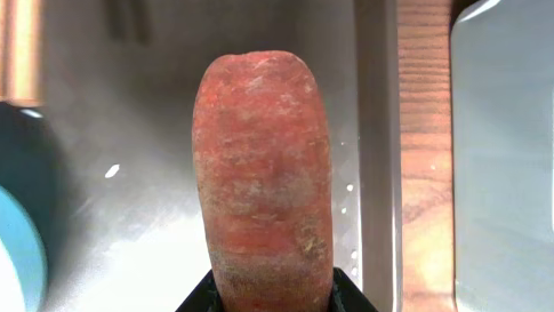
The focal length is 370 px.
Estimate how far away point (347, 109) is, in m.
0.179
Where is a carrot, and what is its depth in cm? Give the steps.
Position in the image: (259, 119)
Endpoints: (202, 211), (329, 203)
Apparent span = sqrt((329 - 202)^2 + (211 - 203)^2) = 127 px
Actual span: about 2.5 cm
Distance = focal length * actual span / apparent span = 370 * 2.5 / 127 = 7.3 cm
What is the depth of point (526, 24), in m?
0.146
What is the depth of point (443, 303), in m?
0.200
